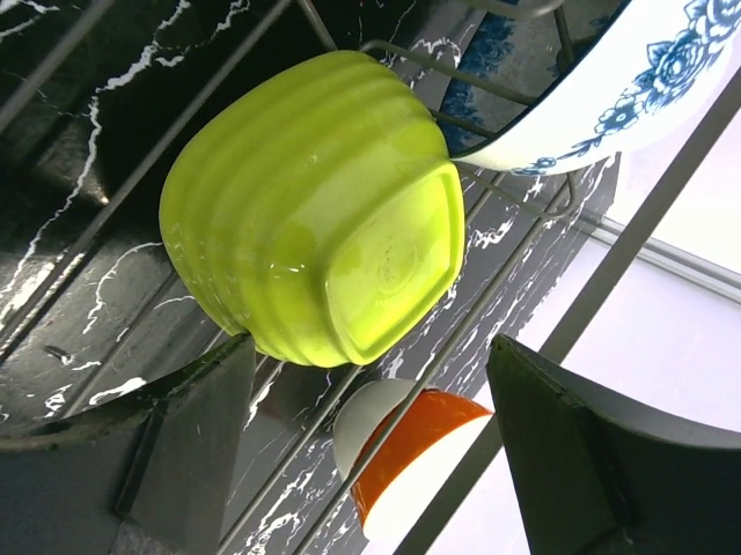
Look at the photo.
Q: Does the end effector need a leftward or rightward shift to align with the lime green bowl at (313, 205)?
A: Left for the lime green bowl at (313, 205).
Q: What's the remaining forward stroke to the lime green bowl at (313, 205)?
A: 0.5cm more.
